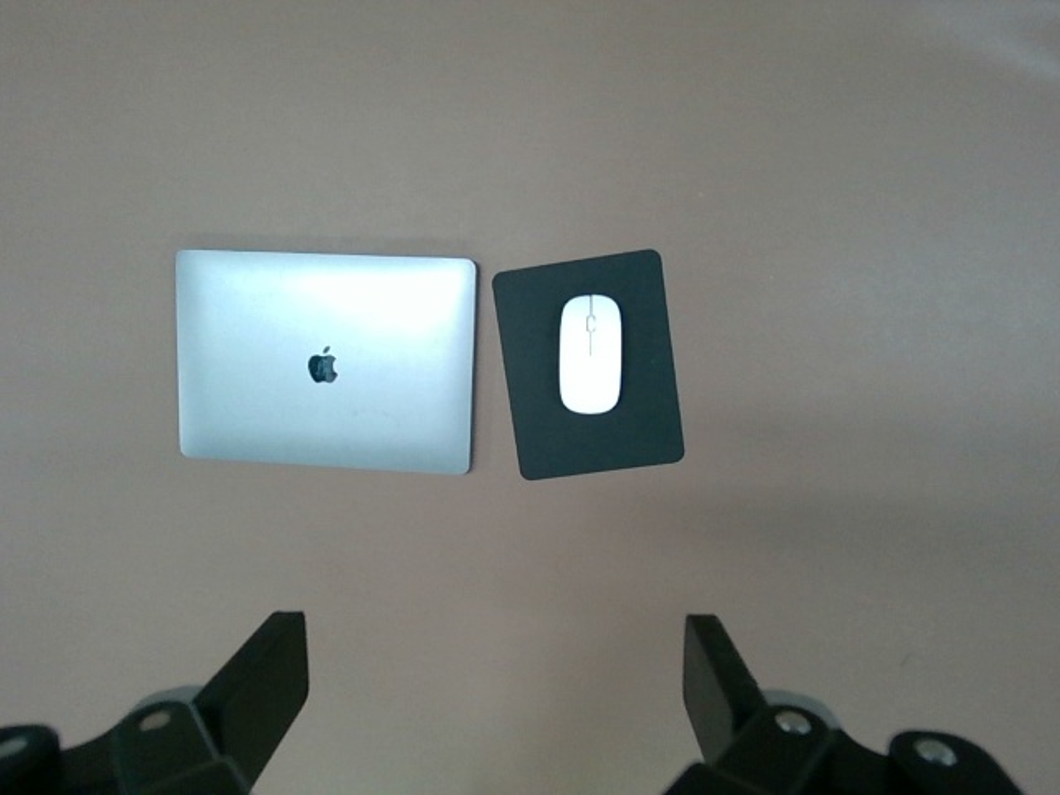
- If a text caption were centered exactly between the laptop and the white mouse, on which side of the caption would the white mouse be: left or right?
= right
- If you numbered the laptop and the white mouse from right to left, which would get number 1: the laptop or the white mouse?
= the white mouse
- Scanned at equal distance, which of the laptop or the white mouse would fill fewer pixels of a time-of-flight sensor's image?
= the white mouse
